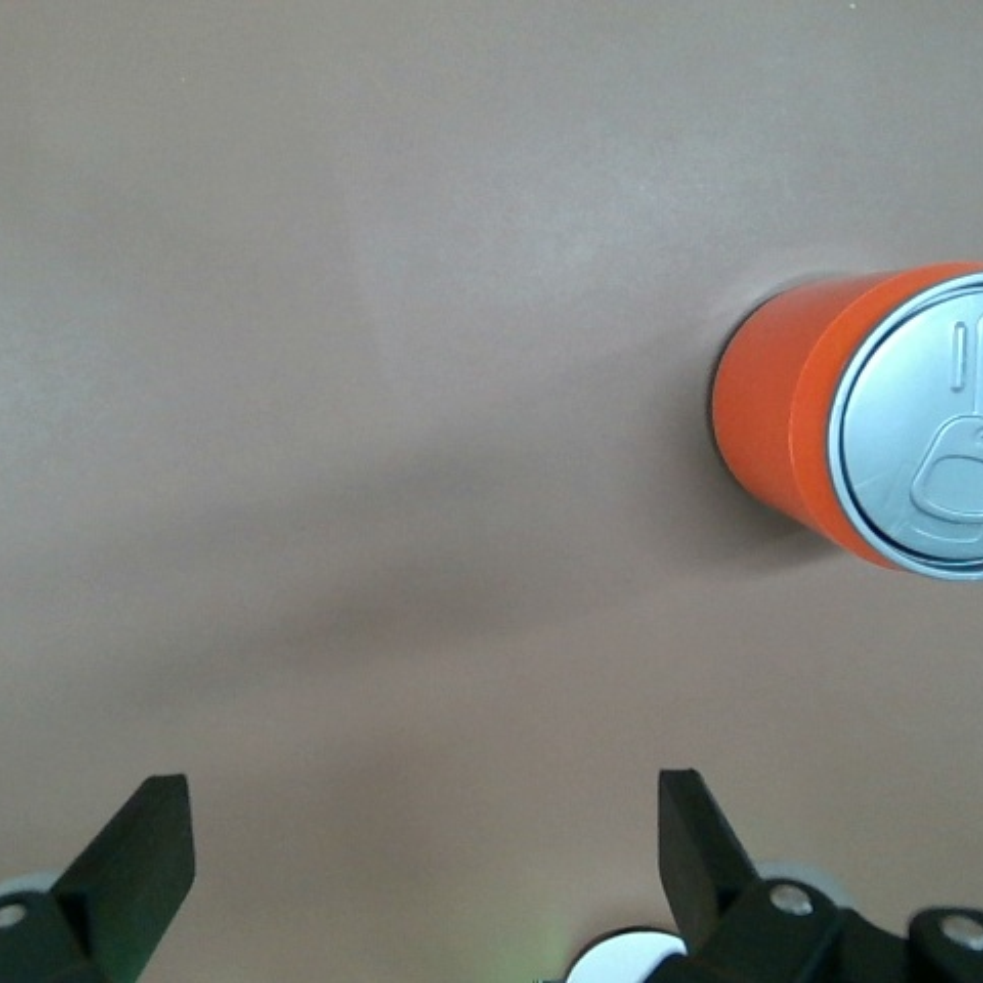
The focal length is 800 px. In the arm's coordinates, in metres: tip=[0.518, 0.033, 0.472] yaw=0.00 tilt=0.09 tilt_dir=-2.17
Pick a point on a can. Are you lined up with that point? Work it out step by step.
Can: pixel (926, 414)
Going straight down, the gripper lands at: (488, 456)
Error right in the picture ≈ 0.236 m
Error up in the picture ≈ 0.050 m
Picture right, in the arm's axes = (cos(yaw), sin(yaw)) = (cos(0.00), sin(0.00)) = (1.000, 0.000)
Picture up, in the arm's axes = (-sin(yaw), cos(yaw)) = (0.000, 1.000)
Move = error right × picture right + error up × picture up = 0.236 × (1.000, 0.000) + 0.050 × (0.000, 1.000) = (0.236, 0.050) m
Goal = tip + move = (0.518, 0.033) + (0.236, 0.050) = (0.754, 0.083) m
Length of the move = √(0.236² + 0.050²) = 0.241 m
Lined up (within 0.02 m)? 0.241 ≥ 0.02, so no
